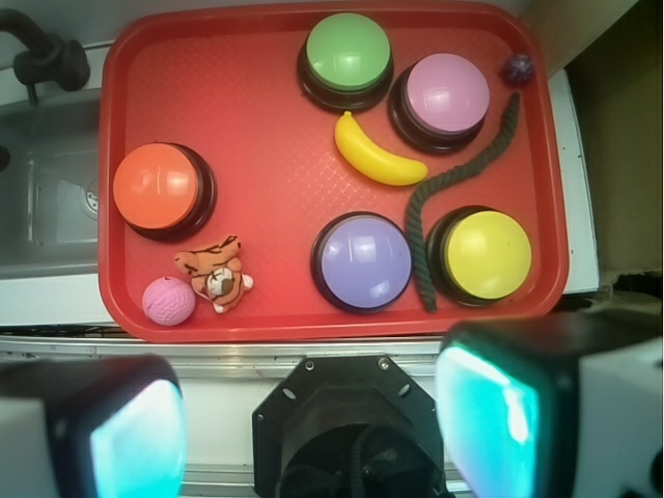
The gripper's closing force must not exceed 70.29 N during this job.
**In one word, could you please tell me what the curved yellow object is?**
Banana

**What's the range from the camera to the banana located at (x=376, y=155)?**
283 millimetres or so.

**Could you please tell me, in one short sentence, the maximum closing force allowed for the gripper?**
The maximum closing force allowed is 70.29 N.

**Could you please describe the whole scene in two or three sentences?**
A red tray holds five round push buttons in orange, green, pink, purple and yellow, along with a toy banana, a dark rope, a small tiger-like toy, a pink ball and a small dark purple ball. A grey sink with a dark tap is on the left, and parts of the gripper are visible along the bottom edge.

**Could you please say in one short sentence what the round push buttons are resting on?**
They are resting on a red tray.

